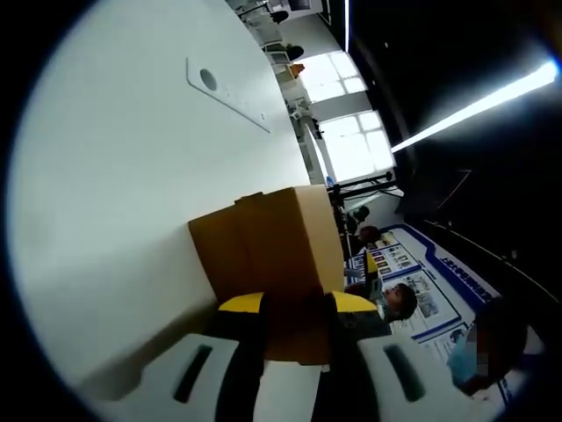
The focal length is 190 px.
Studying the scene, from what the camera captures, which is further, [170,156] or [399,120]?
[399,120]

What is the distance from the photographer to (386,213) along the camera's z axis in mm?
4610

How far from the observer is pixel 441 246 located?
114.67 inches

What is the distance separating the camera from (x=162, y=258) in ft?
0.30

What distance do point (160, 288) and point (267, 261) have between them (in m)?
0.07

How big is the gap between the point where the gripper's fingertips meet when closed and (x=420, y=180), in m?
1.01

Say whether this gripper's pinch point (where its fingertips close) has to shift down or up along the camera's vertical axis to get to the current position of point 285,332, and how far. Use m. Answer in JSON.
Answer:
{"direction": "down", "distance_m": 0.034}

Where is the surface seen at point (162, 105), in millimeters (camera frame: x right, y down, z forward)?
(-107, -88, 102)

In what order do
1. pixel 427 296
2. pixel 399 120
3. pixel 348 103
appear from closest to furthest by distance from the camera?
pixel 427 296 → pixel 399 120 → pixel 348 103

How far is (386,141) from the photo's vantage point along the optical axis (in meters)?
4.27

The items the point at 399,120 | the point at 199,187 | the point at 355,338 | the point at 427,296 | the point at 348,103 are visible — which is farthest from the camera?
the point at 348,103

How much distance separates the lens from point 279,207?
0.10 m

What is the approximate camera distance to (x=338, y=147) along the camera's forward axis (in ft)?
14.73

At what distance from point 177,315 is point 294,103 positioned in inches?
191.42

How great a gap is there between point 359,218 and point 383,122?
3222 millimetres

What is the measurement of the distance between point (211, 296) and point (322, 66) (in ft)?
18.78

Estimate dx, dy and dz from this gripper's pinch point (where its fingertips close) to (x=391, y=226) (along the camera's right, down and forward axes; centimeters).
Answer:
(269.3, 28.4, 449.5)

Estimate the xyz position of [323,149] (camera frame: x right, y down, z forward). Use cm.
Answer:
(76.0, -168.2, 452.6)

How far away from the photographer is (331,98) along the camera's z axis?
4168 mm

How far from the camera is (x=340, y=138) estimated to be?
4.43 m

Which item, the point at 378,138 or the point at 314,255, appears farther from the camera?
the point at 378,138

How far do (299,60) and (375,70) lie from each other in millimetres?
2118

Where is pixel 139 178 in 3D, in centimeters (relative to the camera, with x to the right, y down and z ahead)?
(-9.6, -2.2, 8.3)

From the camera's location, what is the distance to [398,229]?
429.0 centimetres

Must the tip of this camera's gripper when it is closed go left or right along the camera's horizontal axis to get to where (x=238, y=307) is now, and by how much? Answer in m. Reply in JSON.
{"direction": "left", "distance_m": 0.029}

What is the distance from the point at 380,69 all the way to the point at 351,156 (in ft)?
8.31

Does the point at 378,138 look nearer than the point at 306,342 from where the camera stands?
No
